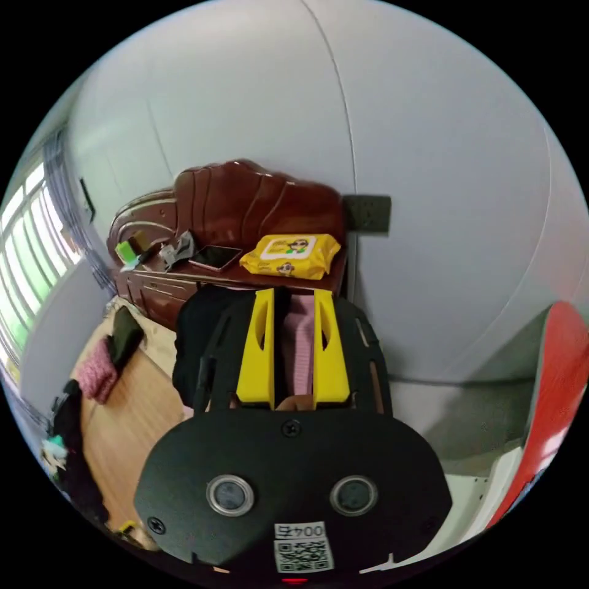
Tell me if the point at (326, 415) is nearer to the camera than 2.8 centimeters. No.
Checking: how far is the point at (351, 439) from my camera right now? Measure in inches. The point at (351, 439) sits about 1.6 inches away.
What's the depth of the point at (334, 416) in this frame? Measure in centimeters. Close to 4.8 centimeters.
